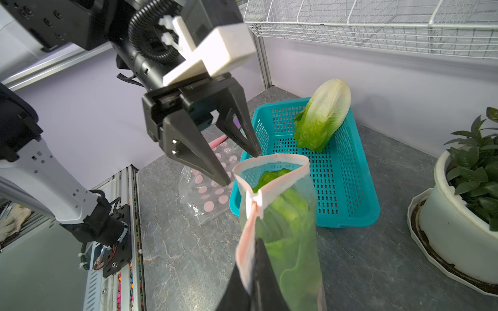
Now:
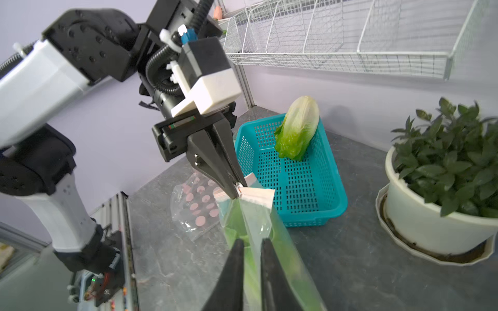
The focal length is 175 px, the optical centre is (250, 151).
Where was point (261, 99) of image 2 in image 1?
[281, 79]
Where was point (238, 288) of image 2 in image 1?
on the gripper
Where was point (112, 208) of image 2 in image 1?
[122, 180]
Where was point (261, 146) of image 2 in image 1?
[277, 131]
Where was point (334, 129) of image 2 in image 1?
[364, 121]
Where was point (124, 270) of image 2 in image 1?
[131, 245]
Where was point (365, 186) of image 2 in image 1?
[395, 190]
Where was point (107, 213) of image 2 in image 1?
[117, 186]
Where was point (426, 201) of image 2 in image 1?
[491, 229]
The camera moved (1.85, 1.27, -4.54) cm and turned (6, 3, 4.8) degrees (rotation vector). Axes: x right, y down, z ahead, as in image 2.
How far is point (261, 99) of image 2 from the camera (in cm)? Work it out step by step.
In image 1: (281, 79)
Lens distortion: small, but non-square pixels can throw off triangulation
Depth ≈ 87.6 cm
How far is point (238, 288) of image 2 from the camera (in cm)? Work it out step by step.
In image 1: it moves with the camera, so can't triangulate
Depth ≈ 6.4 cm
